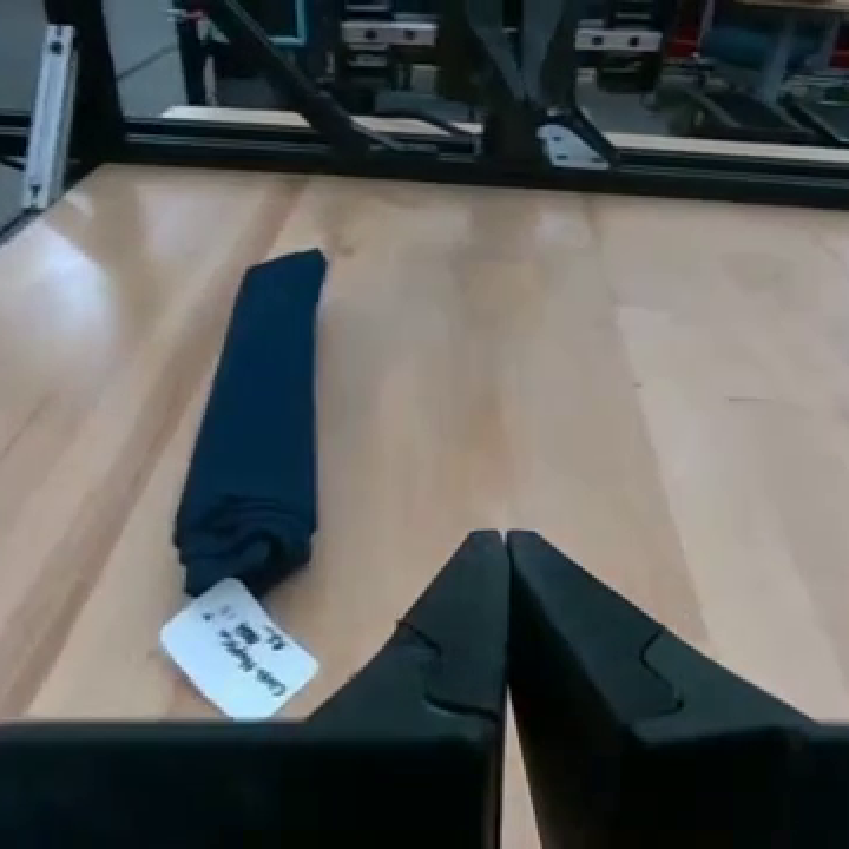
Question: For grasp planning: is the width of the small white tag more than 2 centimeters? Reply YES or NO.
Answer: YES

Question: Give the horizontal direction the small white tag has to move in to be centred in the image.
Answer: right

